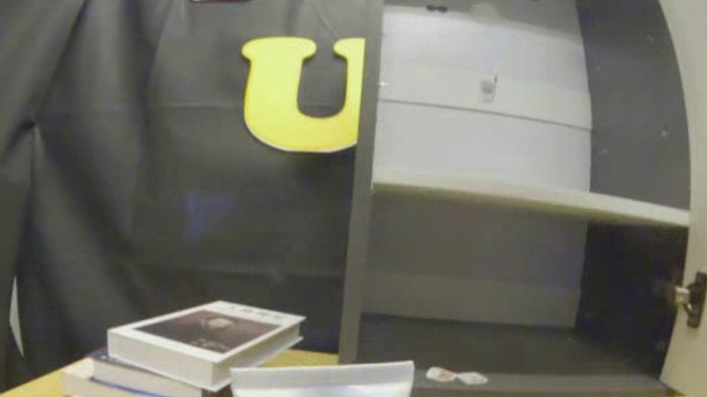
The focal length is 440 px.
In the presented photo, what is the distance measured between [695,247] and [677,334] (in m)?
0.110

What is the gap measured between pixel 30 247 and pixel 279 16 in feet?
3.176

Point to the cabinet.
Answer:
(519, 184)

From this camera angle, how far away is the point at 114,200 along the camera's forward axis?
95.9 centimetres

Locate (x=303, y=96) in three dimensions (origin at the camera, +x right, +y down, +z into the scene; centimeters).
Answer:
(-11.5, -28.1, 100.8)

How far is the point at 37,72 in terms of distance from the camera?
0.938 m

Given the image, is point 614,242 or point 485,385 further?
point 614,242

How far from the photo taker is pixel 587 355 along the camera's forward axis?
47.2 centimetres

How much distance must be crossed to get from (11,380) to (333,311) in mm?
907

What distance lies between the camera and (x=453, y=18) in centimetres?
74.3

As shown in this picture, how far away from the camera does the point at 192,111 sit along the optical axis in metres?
0.997

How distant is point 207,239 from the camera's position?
0.949 metres

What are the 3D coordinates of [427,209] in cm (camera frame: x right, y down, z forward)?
(11.6, 1.9, 66.7)

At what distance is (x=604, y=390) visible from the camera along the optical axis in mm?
350

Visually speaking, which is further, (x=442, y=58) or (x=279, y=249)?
(x=279, y=249)

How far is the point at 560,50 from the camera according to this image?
732 mm

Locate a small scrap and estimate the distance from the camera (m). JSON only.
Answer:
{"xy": [462, 377], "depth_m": 0.383}

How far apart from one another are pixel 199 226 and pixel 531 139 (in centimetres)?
73.6

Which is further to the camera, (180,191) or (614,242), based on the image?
(180,191)
